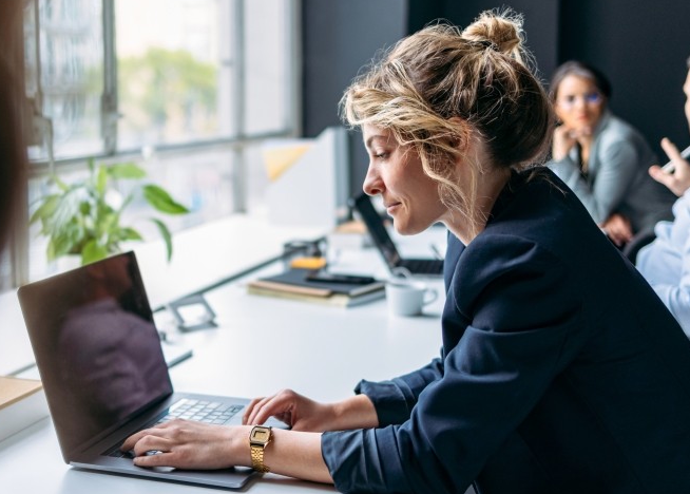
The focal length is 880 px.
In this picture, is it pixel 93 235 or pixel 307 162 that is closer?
pixel 93 235

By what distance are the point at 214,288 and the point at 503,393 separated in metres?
1.55

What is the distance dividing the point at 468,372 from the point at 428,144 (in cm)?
34

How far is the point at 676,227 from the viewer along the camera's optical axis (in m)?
2.55

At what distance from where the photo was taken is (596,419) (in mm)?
1214

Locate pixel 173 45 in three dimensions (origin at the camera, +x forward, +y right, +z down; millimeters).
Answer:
(4030, -787, -923)

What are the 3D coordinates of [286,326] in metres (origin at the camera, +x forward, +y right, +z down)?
(2.17, -0.14, 0.20)

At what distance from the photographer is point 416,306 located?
7.45 ft

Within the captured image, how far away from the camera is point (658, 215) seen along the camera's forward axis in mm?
3971

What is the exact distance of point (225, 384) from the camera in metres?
1.71

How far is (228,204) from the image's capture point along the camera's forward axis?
14.0ft

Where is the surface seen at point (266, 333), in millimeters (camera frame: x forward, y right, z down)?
(2106, -188, 206)

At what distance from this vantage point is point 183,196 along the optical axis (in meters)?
3.94

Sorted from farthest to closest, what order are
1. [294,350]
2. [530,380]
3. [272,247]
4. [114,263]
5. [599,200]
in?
[599,200] > [272,247] > [294,350] > [114,263] > [530,380]

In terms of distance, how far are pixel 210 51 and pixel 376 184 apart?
3096 millimetres

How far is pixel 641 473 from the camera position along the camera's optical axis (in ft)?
3.93

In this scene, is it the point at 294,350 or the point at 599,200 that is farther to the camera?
the point at 599,200

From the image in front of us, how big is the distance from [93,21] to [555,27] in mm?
2624

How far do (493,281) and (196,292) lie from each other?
1.37 m

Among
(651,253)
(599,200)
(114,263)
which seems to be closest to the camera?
(114,263)

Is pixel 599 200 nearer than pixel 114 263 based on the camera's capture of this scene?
No

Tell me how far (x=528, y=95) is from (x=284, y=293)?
129cm

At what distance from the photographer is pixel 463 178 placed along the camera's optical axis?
1308 millimetres
